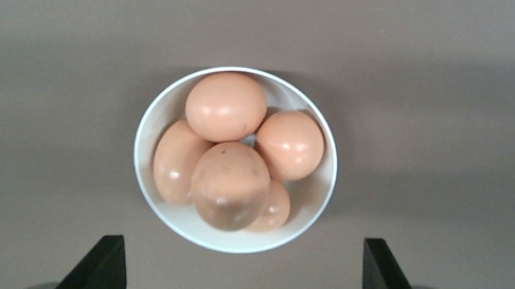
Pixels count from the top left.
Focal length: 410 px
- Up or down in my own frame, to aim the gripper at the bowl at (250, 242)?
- down
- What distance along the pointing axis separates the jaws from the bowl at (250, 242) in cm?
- 9.6 centimetres
